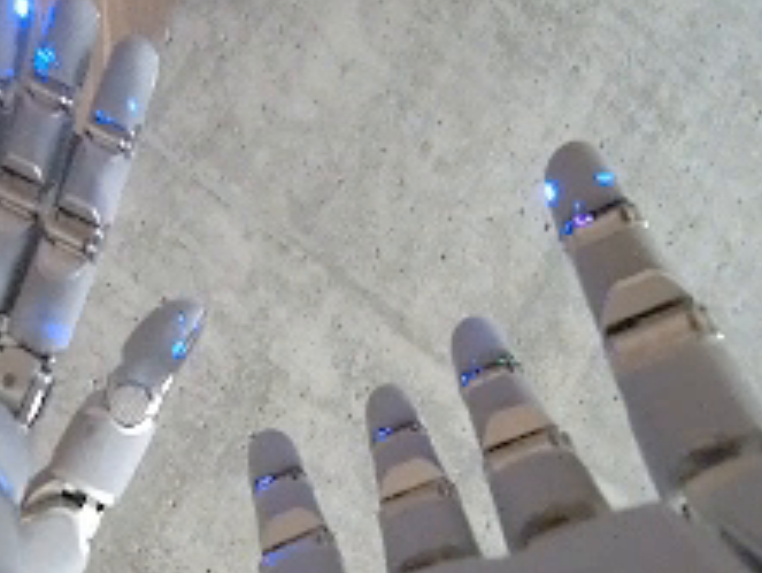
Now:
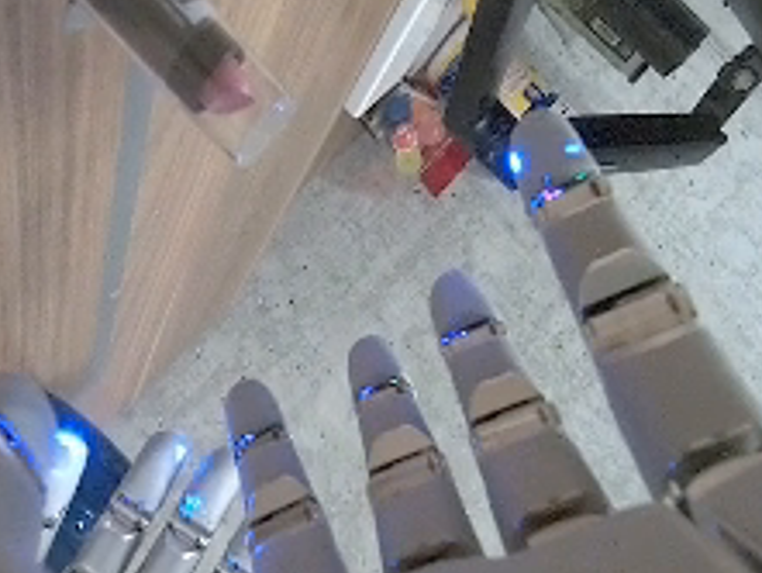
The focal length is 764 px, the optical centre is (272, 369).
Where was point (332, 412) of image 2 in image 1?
[326, 75]
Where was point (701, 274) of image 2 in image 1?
out of view
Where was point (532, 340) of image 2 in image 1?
out of view
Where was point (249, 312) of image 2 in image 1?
out of view
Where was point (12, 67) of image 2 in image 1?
out of view
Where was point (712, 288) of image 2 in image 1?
out of view
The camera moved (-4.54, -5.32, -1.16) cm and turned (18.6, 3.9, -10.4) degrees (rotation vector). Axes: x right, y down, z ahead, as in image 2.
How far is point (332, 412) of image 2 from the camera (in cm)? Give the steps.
Same point in image 1: (326, 75)
Lens distortion: small, but non-square pixels can throw off triangulation
Depth ~ 93.7 cm
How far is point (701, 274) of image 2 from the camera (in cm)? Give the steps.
Same point in image 1: out of view, so can't triangulate
Depth ~ 118.6 cm
